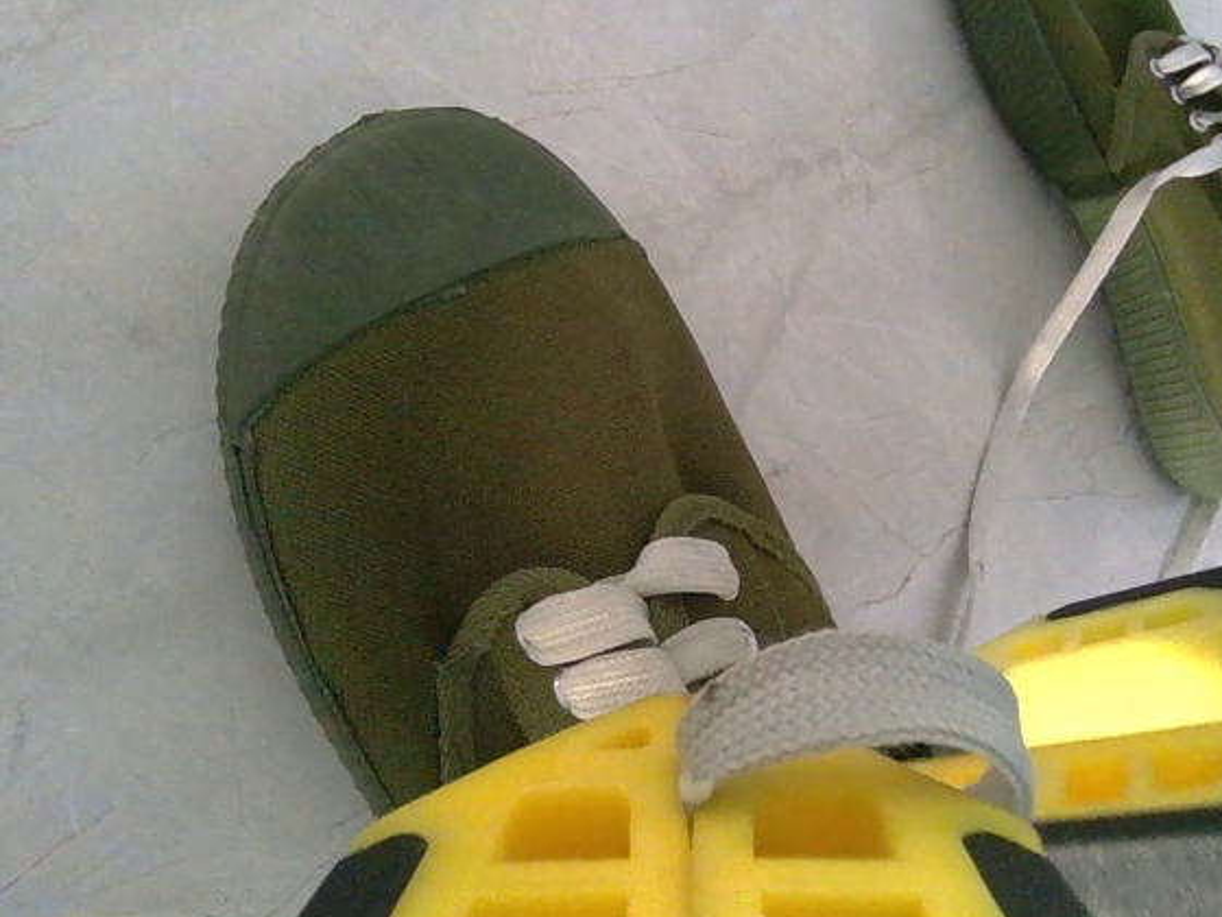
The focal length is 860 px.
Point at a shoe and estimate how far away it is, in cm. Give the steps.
Location: (476, 426)
Edges: (246, 547), (685, 328)
Size in pixels = √((685 - 246)² + (547 - 328)²) = 491 px
Actual size ≈ 9.3 cm
Distance from the camera = focal length · actual size / size in pixels = 860 · 9.3 / 491 = 16.3 cm
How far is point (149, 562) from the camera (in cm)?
15.6
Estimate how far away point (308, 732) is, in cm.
16.3
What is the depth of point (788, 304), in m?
0.252
